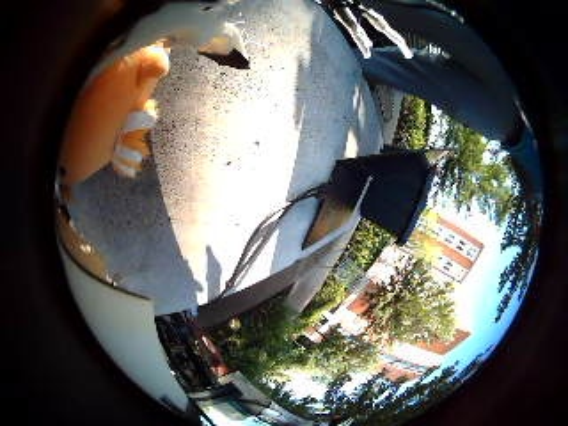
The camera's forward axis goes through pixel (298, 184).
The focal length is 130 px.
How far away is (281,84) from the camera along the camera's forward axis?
0.125 m

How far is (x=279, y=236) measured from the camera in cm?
25.6

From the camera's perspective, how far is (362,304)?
12.475 feet

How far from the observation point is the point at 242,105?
0.108 m

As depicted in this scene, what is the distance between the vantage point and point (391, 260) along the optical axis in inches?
159.37

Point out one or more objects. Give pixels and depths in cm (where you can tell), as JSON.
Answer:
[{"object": "speckled concrete slab", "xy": [258, 151], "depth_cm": 14.4}, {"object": "orange plush paw", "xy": [107, 116]}]

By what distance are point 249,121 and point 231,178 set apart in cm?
6.3

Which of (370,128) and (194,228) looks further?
(370,128)

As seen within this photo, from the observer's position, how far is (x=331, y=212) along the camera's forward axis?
35.5 cm

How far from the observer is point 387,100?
2.257 feet

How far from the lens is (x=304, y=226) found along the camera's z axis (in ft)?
1.018

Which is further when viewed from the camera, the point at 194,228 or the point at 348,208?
the point at 348,208

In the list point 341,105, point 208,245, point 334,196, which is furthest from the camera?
point 334,196

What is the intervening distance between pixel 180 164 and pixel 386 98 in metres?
1.139

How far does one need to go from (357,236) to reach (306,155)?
14.026 feet

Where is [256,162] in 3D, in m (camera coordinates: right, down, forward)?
(-0.046, -0.039, 0.149)

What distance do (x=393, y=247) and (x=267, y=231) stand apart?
18.702 feet

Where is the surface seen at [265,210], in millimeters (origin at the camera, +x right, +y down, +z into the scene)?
(-45, 21, 192)
